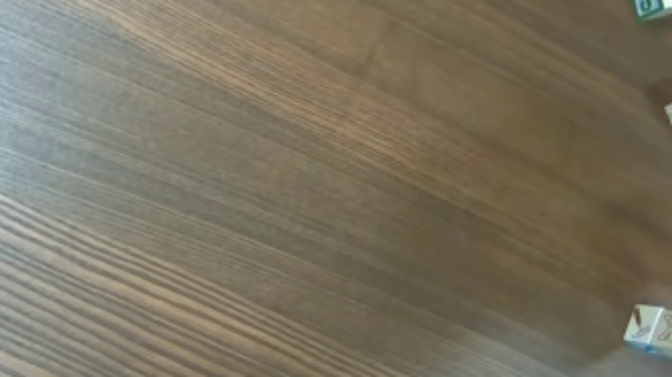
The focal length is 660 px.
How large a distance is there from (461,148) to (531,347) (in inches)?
6.14

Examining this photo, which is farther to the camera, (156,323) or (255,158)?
(255,158)

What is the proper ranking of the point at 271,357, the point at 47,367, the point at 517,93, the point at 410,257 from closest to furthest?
the point at 47,367 → the point at 271,357 → the point at 410,257 → the point at 517,93

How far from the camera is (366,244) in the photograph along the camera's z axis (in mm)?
451

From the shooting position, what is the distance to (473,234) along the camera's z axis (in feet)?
1.551

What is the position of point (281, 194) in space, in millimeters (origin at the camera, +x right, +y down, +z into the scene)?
(-36, 4, 440)

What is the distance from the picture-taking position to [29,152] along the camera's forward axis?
0.403m

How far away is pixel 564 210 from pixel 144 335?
0.315 m

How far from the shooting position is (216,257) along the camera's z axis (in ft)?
1.392

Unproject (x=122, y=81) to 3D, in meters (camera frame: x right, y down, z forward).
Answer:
(-0.136, -0.068, 0.422)

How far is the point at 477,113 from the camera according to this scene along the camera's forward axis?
1.592 feet

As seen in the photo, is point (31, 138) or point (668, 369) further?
point (668, 369)

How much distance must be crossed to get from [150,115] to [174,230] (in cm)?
7.5

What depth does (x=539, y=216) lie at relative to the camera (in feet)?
1.605

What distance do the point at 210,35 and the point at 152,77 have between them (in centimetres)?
4.8

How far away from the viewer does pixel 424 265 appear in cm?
46.1

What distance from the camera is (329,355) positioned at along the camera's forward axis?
0.436m

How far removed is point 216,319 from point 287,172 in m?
0.107

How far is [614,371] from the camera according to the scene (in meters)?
0.491

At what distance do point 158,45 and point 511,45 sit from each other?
25.9 cm

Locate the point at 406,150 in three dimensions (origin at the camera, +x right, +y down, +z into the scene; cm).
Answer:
(5.0, -2.7, 46.7)

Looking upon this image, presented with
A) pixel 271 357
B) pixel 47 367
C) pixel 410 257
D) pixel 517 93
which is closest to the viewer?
pixel 47 367

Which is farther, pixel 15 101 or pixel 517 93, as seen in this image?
pixel 517 93
